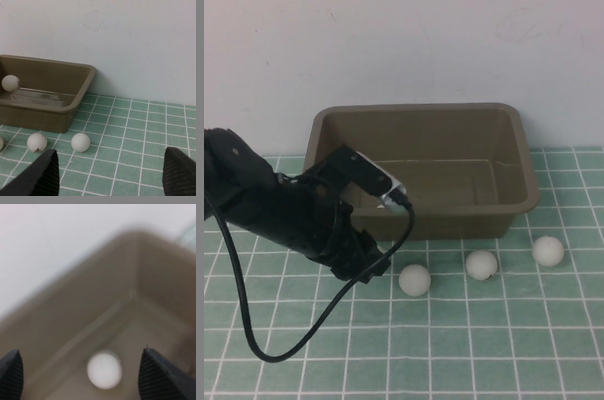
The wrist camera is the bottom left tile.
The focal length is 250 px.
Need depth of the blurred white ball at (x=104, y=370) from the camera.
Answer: Approximately 278 millimeters
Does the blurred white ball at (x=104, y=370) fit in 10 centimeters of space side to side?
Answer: Yes
